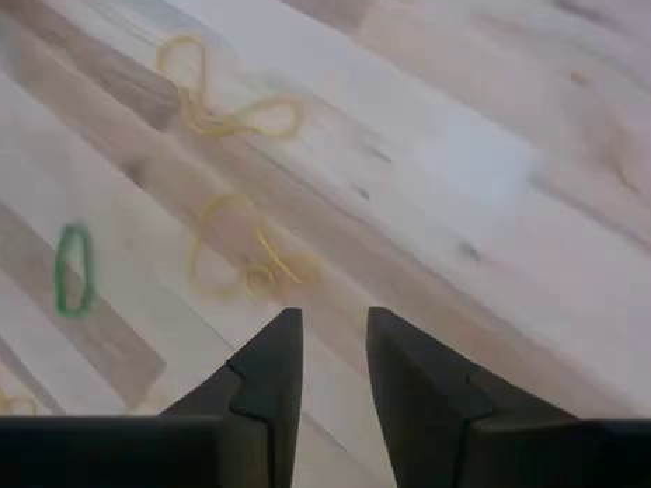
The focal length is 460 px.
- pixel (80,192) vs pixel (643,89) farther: pixel (80,192)
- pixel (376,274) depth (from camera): 29.7 centimetres
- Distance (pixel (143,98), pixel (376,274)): 23.1 centimetres
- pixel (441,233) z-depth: 29.1 centimetres
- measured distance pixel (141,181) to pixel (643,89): 33.6 centimetres
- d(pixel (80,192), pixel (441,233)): 28.4 centimetres
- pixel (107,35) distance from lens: 36.9 centimetres
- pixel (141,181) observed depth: 34.7 centimetres
